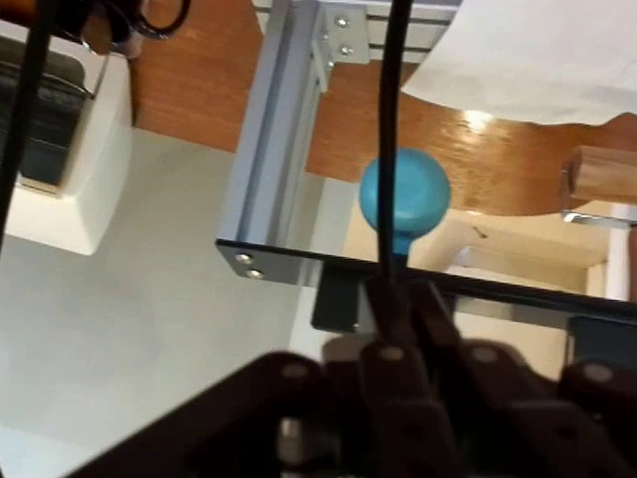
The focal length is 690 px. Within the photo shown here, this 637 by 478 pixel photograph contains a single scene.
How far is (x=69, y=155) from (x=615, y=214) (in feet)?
2.014

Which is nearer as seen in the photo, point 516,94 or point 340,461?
point 340,461

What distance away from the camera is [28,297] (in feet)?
5.967

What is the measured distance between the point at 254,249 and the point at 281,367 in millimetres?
383

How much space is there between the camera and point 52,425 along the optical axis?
1733mm

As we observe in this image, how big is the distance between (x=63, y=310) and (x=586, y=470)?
1.879 meters

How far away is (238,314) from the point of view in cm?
183.9

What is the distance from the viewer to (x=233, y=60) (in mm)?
759

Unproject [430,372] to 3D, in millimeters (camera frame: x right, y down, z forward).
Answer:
(22, 26, 135)

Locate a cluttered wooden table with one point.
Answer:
[190, 94]

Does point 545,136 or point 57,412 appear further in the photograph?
point 57,412

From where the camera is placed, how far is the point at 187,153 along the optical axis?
1.917 metres

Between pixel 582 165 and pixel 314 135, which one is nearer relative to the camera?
pixel 582 165

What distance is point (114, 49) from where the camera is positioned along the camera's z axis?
623mm

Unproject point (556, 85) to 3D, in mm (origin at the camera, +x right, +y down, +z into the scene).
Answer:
(202, -131, 606)

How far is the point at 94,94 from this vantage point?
83.6cm

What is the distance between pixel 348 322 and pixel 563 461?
41.7cm

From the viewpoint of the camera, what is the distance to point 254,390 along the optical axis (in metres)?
0.112
